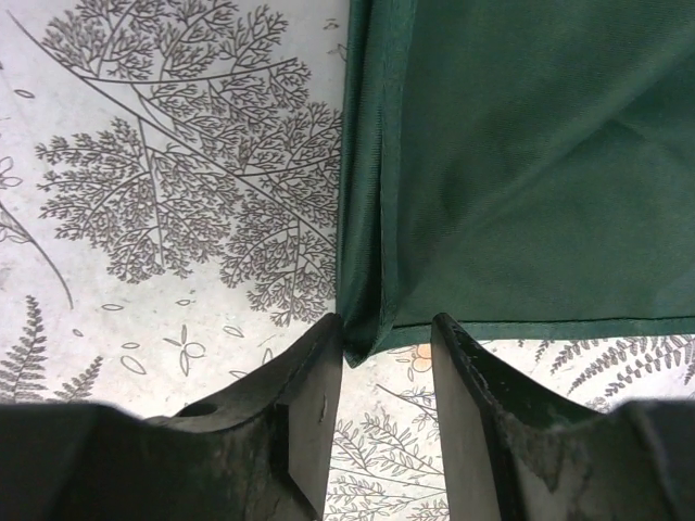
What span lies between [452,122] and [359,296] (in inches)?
2.50

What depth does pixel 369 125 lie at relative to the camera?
134mm

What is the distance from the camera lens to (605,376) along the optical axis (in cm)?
20.6

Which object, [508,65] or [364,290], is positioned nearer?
[508,65]

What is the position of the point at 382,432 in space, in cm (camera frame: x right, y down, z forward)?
(1.5, 7.4, 19.9)

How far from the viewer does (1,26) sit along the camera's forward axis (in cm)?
11.9

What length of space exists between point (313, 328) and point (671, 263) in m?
0.144

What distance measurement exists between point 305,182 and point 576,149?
0.288 ft

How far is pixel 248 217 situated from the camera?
0.149 m

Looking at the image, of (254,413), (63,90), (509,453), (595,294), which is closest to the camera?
(509,453)

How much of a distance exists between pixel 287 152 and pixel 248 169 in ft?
0.041

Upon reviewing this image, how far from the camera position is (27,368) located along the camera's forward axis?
0.161 m

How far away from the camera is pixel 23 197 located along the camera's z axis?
13.7cm

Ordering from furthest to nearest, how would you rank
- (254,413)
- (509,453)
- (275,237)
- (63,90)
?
(275,237) > (63,90) > (254,413) > (509,453)

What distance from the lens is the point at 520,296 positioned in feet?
0.562

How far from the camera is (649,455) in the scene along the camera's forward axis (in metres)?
0.029

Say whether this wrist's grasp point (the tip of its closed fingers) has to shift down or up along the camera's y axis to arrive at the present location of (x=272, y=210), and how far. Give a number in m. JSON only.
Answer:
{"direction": "up", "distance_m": 0.036}

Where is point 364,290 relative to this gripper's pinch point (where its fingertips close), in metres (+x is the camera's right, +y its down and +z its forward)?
(-0.007, -0.010, 0.010)

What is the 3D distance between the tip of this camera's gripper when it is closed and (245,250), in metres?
0.050

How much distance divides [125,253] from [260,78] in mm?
67

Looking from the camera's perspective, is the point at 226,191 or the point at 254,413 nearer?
the point at 254,413

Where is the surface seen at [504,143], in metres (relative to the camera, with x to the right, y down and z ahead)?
(0.049, -0.036, 0.142)

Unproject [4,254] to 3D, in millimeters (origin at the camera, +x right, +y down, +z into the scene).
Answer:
(-98, -2, 143)

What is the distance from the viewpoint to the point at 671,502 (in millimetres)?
27

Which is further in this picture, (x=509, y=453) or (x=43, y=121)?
(x=43, y=121)

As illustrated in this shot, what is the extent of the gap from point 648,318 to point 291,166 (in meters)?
0.158

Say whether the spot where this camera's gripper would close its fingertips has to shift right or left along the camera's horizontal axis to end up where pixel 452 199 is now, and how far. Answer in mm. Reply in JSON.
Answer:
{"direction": "right", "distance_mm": 21}
